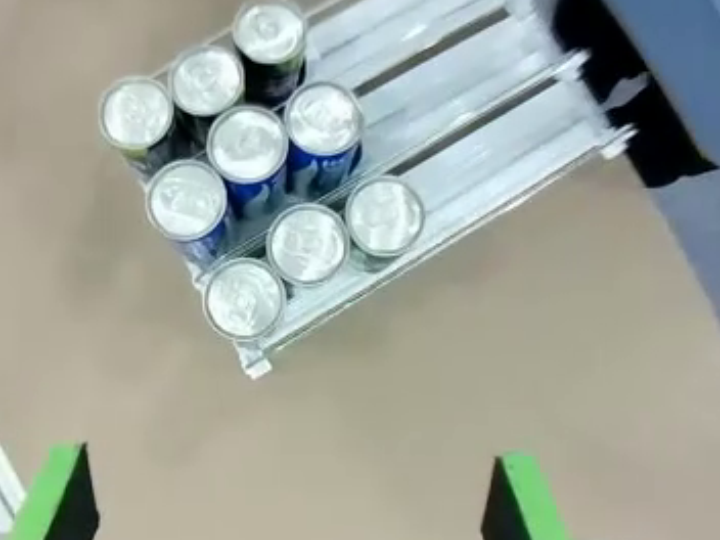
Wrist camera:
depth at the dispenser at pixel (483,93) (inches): 24
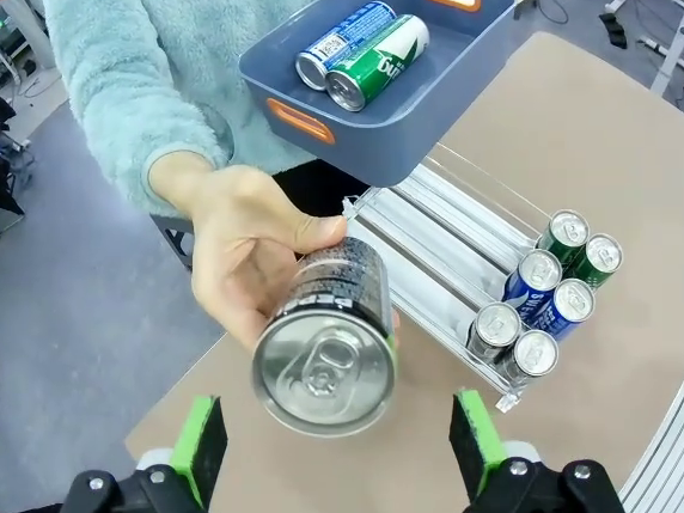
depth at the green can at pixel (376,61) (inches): 16
